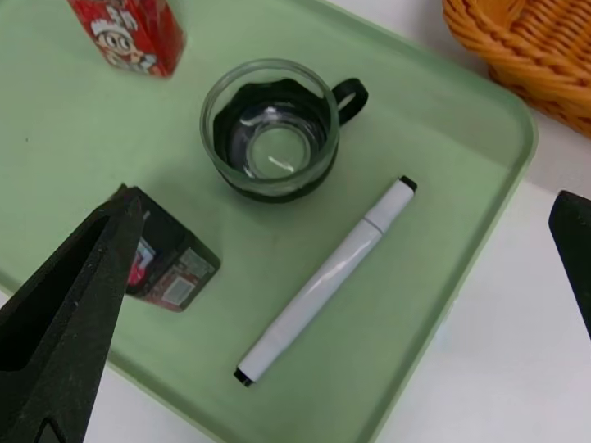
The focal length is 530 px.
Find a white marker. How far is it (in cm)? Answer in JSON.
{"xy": [317, 291], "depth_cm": 30.4}
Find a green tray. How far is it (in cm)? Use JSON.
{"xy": [19, 128], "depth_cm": 35.8}
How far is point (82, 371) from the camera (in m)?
0.085
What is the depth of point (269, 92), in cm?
31.9
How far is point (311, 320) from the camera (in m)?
0.307
